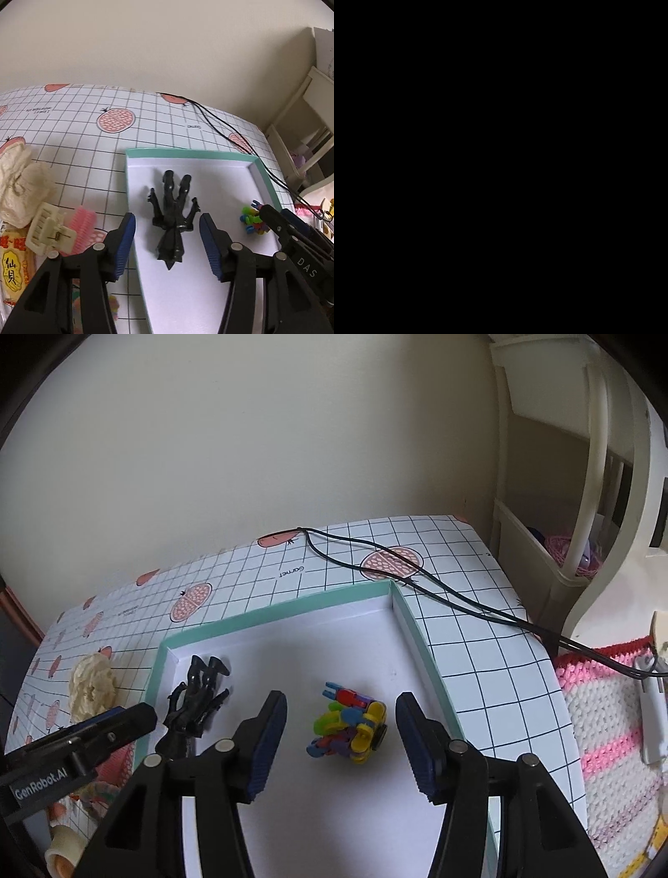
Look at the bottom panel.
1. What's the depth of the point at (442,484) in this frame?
33.3 centimeters.
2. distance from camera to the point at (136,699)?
20.9 centimeters.
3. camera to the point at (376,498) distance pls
36.2 centimeters.
